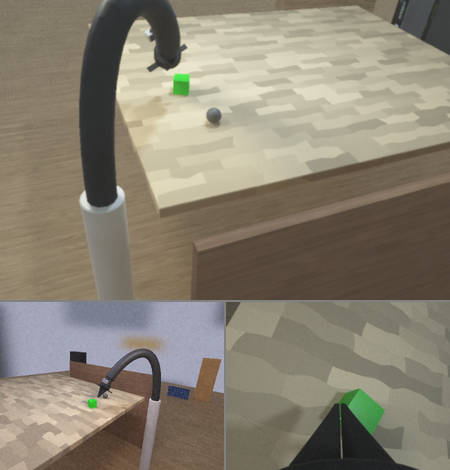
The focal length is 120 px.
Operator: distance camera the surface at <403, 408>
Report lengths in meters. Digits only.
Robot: 0.238
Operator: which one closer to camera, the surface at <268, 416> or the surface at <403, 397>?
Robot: surface at <268, 416>
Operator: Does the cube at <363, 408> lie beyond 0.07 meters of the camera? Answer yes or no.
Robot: yes
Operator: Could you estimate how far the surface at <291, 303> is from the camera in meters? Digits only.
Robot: 0.196
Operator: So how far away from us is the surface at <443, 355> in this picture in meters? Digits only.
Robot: 0.317
